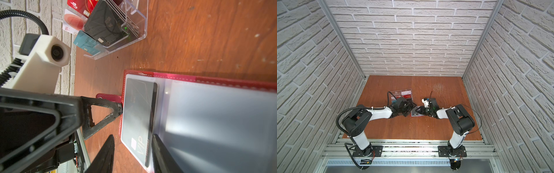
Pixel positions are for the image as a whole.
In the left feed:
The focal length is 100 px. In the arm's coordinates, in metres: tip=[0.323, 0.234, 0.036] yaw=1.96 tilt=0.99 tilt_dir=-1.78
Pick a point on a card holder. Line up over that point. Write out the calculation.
Card holder: at (172, 75)
Going straight down, the gripper lands at: (145, 133)
Offset right in the image ≈ 0.026 m
Offset up in the image ≈ 0.058 m
Image right, in the arm's axes = (cos(yaw), sin(yaw)) = (cos(1.96), sin(1.96)) = (-0.379, 0.925)
Image up, in the arm's axes = (-sin(yaw), cos(yaw)) = (-0.925, -0.379)
Move = offset right × image right + offset up × image up = 0.026 × (-0.379, 0.925) + 0.058 × (-0.925, -0.379) = (-0.064, 0.002) m
Goal = tip + move = (0.323, 0.234) + (-0.064, 0.002) = (0.259, 0.236) m
Length of the move = √((-0.064)² + 0.002²) = 0.064 m
Lined up already (within 0.02 m)? 0.064 ≥ 0.02, so no
